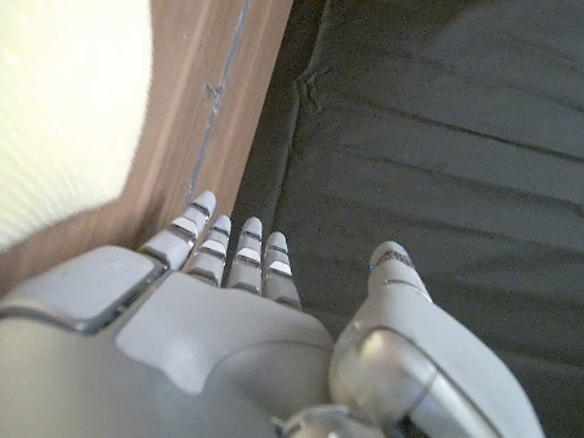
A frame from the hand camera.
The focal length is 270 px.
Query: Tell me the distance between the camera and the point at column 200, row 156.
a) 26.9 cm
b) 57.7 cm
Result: a
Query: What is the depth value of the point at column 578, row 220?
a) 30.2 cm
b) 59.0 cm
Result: b
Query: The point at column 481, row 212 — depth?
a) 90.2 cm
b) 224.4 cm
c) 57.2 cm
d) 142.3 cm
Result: c
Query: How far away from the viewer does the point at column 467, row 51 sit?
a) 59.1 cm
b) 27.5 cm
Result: a
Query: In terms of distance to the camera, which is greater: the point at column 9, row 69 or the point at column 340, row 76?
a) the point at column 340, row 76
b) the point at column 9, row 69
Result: a
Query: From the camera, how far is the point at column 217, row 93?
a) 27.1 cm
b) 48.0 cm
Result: a
